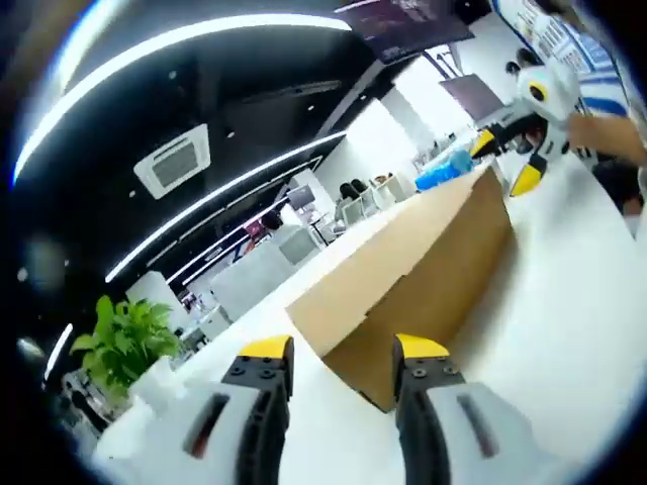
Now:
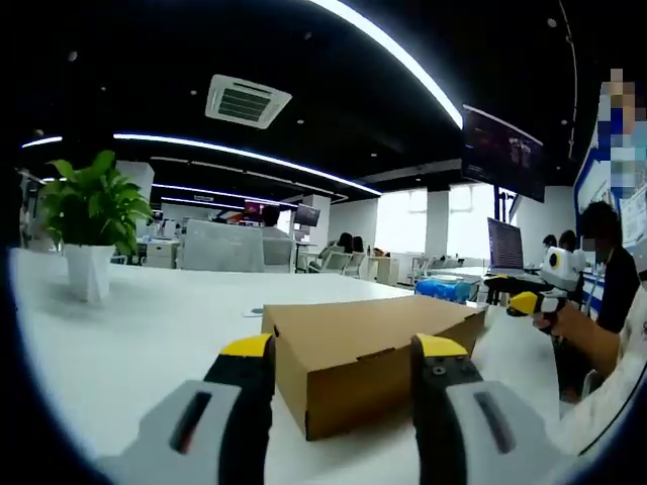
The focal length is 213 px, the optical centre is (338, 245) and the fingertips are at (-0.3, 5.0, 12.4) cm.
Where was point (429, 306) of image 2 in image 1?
[433, 198]
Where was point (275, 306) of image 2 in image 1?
[291, 307]
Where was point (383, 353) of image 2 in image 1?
[393, 287]
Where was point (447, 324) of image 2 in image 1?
[459, 205]
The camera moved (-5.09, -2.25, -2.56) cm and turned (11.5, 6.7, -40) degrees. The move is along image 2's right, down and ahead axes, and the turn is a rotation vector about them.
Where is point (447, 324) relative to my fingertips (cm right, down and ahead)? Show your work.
In image 1: (459, 205)
Lens distortion: too large to triangulate
Depth ≈ 22.0 cm
Right of the camera ≈ 13.1 cm
Down from the camera ≈ 9.6 cm
From the fingertips = (right, down, depth) − fingertips = (13.1, 9.6, 22.0) − (-0.3, 5.0, 12.4) = (13.4, 4.6, 9.6) cm
Would the fingertips close on that exact spot? no
